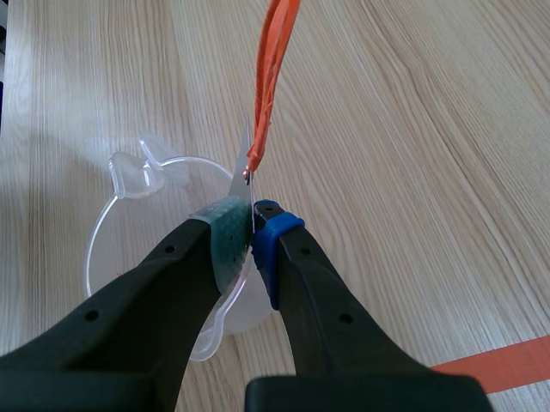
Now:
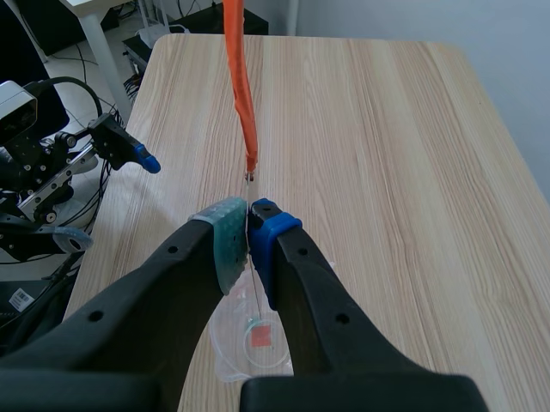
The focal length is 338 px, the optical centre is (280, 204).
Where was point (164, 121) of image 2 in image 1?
[46, 41]
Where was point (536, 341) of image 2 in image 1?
out of view
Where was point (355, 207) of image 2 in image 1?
[320, 48]
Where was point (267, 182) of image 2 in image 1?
[192, 63]
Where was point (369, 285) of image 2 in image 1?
[366, 147]
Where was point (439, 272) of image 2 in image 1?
[471, 92]
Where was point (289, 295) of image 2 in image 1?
on the gripper
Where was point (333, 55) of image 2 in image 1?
out of view
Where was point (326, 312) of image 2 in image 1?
on the gripper
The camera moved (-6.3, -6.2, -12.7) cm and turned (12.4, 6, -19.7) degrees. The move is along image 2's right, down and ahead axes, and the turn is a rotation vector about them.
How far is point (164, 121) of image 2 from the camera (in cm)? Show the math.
Match in image 1: (46, 41)
Lens distortion: small
Corrected for the turn = (46, 41) rotated by (-12.4, -6, 19.7) degrees = (74, 44)
Parallax in x = 74 − 164 = -90 px
Pixels from centre = 74 − 280 = -206 px
Depth = (focal length × move right − pixels from centre × move ahead) / parallax = (338 × (-6.3) − (-206) × (-12.7)) / (-90) = (-2129.4 − 2616.2) / (-90) = -4745.6 / (-90) = 52.7 cm
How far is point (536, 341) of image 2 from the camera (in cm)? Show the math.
Match in image 1: out of view, so can't triangulate
Depth ≈ 36.2 cm
